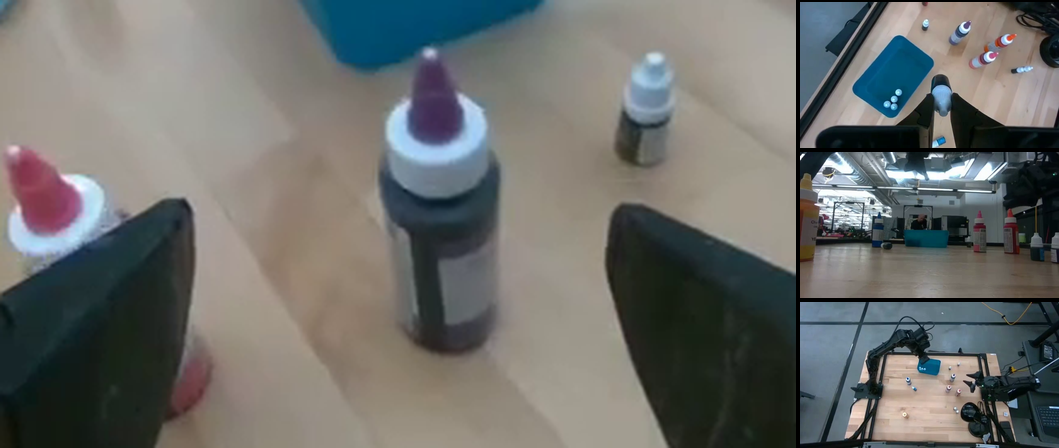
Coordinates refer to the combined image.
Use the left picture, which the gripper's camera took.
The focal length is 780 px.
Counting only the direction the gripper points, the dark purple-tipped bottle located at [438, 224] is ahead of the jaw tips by 9.4 cm.
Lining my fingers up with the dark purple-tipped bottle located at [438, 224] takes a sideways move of 1.8 cm to the right.
